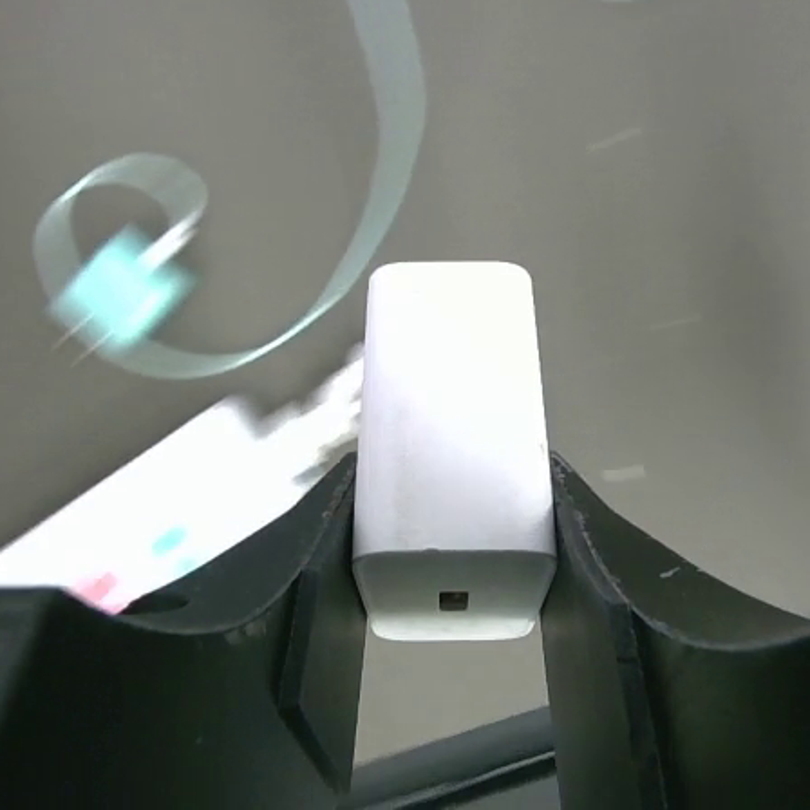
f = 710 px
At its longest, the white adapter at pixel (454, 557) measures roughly 6.8cm.
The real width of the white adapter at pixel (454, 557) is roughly 2.9cm.
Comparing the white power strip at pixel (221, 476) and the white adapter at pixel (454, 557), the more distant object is the white power strip.
